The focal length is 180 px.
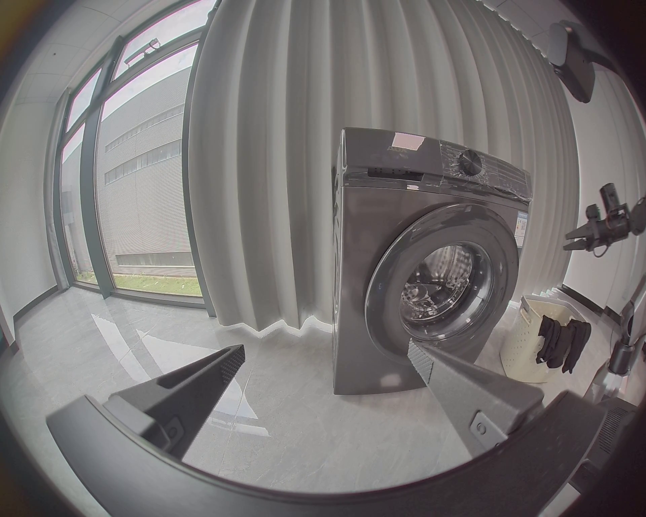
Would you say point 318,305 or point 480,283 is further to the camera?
point 318,305

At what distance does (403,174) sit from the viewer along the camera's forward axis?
0.316m

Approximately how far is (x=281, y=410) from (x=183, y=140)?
132.8 cm

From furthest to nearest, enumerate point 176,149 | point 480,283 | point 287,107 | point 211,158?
point 176,149, point 211,158, point 287,107, point 480,283

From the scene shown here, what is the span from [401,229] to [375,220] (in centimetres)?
6.1

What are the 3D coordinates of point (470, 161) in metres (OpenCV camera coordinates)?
(0.333, -0.219, 0.287)

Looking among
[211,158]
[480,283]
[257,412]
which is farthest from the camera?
[211,158]

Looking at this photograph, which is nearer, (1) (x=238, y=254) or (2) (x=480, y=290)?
(2) (x=480, y=290)

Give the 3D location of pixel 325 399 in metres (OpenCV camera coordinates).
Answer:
(0.011, 0.540, 0.557)

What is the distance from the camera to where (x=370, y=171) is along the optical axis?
1.049ft

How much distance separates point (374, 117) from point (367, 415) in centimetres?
119.5

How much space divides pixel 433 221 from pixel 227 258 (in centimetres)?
87.1

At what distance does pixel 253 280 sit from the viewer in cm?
80.7

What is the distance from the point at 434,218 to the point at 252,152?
0.733 metres

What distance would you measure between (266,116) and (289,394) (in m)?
1.157

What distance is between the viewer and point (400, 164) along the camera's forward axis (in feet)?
1.007

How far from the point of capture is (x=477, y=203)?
0.324 m

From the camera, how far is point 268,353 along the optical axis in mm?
781

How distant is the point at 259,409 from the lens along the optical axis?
50.2cm

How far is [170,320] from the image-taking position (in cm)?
92.1

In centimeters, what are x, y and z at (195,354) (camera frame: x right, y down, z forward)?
(-65.1, 49.4, 70.3)

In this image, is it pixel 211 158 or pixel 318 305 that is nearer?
pixel 211 158

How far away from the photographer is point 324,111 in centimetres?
59.7
